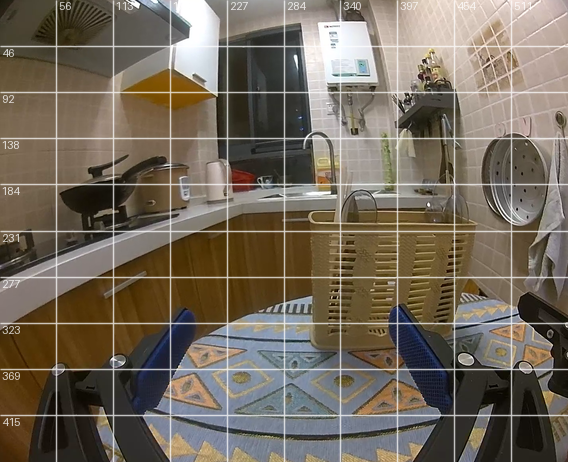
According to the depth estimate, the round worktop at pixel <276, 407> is 177 millimetres from the camera.
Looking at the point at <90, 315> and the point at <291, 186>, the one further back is the point at <291, 186>.
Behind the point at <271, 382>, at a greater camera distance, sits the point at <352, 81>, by 1116 millimetres.
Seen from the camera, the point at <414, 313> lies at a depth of 235 millimetres.
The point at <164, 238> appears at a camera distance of 593 millimetres.
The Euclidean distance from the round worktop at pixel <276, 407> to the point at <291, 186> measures 1625 millimetres.
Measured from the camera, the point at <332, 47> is 1293 millimetres away.
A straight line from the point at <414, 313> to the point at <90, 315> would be 541 millimetres long.
